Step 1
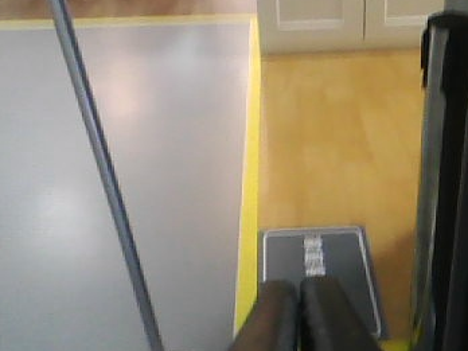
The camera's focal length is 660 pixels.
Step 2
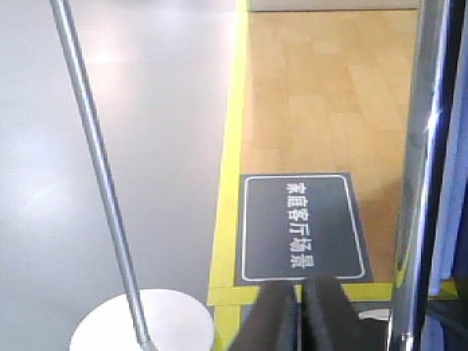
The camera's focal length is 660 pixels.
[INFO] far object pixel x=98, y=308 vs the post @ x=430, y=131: Pixel x=98, y=308.
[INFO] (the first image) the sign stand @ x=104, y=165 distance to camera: 1.07 m.
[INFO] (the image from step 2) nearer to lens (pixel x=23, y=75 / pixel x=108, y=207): Pixel x=108, y=207.
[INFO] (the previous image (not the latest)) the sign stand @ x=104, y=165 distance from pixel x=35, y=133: 1.69 m.
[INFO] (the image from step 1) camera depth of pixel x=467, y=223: 0.35 m.
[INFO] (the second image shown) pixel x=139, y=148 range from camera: 2.05 m.
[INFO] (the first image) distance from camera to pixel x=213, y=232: 2.00 m.
